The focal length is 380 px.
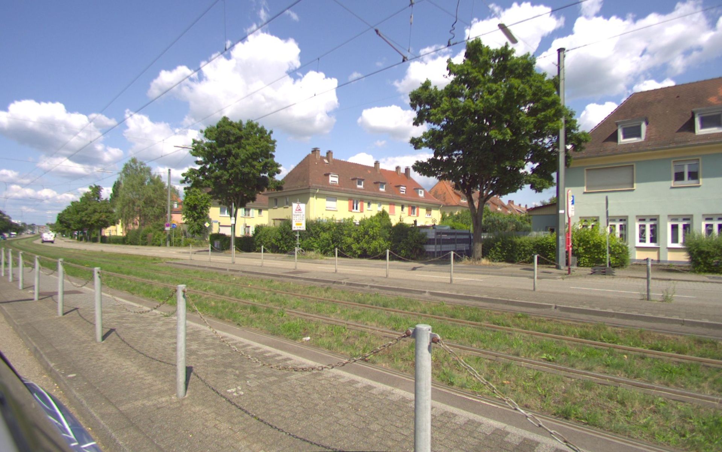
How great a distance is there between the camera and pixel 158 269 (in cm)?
1919

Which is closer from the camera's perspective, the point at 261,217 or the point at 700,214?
the point at 700,214

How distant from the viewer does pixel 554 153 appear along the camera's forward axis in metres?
20.5

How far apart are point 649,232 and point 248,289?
26.6 metres

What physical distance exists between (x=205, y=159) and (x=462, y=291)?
29682mm

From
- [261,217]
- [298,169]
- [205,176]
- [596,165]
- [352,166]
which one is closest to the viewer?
[596,165]

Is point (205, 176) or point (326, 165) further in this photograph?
point (326, 165)

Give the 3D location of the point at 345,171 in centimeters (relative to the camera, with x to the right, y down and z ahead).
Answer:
(-127, -656, 4721)

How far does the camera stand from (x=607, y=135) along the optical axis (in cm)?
2366

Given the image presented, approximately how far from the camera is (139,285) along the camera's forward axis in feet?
40.5

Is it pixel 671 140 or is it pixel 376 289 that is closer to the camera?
pixel 376 289

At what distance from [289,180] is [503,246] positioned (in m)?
27.6

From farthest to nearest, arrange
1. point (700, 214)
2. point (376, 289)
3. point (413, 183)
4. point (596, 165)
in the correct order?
point (413, 183)
point (596, 165)
point (700, 214)
point (376, 289)

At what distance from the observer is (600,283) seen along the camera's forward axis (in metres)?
14.7

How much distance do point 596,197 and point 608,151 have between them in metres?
2.66

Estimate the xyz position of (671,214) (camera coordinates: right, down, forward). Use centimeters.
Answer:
(1695, -51, 2010)

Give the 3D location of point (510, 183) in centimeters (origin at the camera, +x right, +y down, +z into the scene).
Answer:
(804, -208, 1944)

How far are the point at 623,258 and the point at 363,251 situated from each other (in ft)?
49.5

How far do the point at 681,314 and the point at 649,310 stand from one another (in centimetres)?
47

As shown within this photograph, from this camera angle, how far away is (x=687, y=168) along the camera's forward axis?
19.9 metres

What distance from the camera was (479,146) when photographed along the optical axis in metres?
18.3

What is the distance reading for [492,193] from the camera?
1984 cm

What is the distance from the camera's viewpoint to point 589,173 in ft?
75.0
